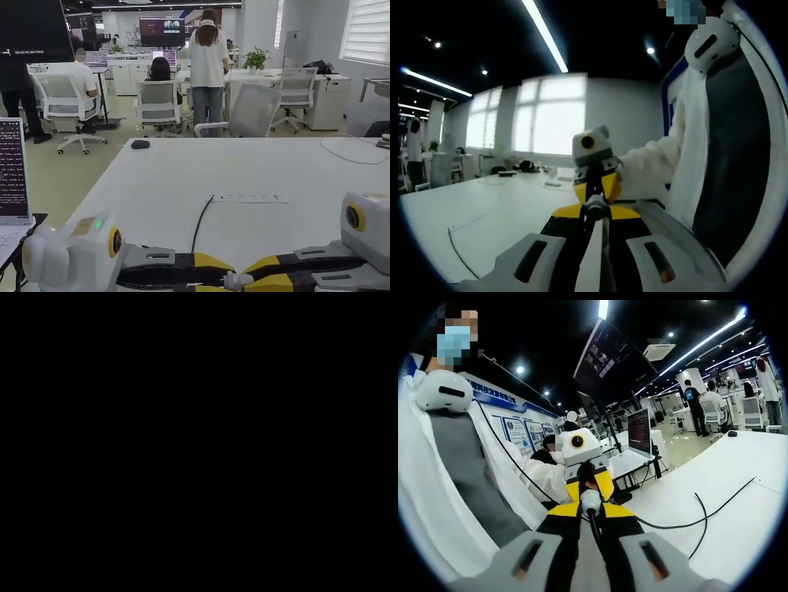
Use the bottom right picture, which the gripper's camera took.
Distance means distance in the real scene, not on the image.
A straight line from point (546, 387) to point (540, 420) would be 1.0 m long.
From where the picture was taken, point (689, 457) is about 2.0 m away.
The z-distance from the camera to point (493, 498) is 0.2 m.
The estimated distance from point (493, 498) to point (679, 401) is 6.4 m.
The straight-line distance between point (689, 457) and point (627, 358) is 2.4 m.
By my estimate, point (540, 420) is 3.4 m from the camera.
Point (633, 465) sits 0.6 m from the camera.
